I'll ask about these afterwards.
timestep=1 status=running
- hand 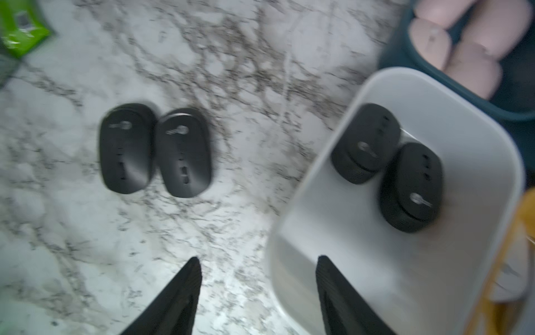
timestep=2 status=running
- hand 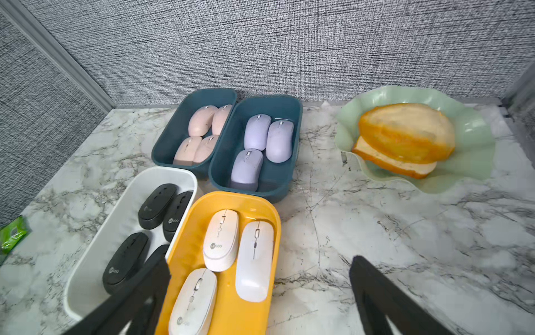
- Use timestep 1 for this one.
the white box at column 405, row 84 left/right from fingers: Right: 0.15m
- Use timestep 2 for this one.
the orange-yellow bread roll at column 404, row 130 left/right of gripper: Right
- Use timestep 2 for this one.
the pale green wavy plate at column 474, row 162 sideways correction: Right: 0.32m
